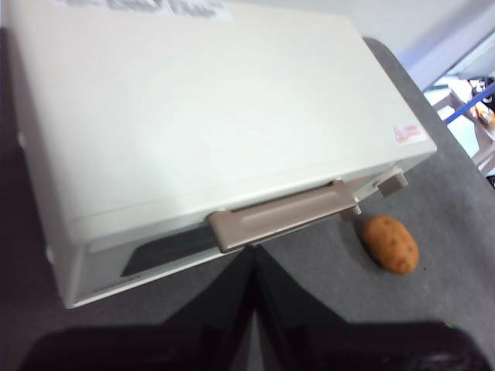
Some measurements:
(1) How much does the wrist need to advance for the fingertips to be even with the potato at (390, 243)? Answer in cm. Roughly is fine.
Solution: 33cm
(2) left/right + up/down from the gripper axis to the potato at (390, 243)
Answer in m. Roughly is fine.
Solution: 0.19m right; 0.18m down
